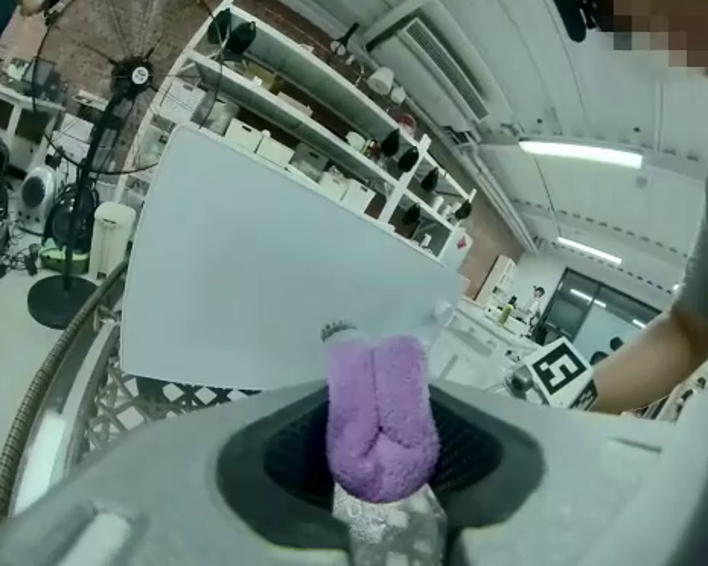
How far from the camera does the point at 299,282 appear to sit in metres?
0.231

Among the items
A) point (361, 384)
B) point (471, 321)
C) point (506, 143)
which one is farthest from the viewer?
point (506, 143)

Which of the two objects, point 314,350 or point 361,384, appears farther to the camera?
point 314,350

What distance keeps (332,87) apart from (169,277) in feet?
6.790

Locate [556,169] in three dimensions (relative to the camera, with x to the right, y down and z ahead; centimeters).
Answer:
(270.0, -150.8, 219.3)

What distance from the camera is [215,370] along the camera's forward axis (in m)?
0.226

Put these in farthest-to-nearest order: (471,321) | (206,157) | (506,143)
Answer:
(506,143) → (471,321) → (206,157)

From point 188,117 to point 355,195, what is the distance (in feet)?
4.559

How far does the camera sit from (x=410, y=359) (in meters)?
0.077

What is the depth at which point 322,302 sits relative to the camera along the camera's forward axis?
0.255m

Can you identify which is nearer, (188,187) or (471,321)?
(188,187)

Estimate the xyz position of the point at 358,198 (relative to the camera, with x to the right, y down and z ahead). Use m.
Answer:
(0.032, -0.733, 1.913)

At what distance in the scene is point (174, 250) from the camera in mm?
162

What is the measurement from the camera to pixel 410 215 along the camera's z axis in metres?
2.172

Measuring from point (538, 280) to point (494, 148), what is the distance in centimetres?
374.0

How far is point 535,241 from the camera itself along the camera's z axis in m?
4.562

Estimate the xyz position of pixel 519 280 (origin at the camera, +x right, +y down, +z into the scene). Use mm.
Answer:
(4015, -8, 4769)

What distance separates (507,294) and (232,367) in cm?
603.4

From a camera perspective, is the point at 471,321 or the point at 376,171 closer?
the point at 471,321

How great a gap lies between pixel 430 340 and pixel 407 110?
2.921m

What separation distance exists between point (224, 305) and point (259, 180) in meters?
0.116

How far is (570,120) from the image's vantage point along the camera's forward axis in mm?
1372

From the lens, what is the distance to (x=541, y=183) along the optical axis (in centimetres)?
269.2
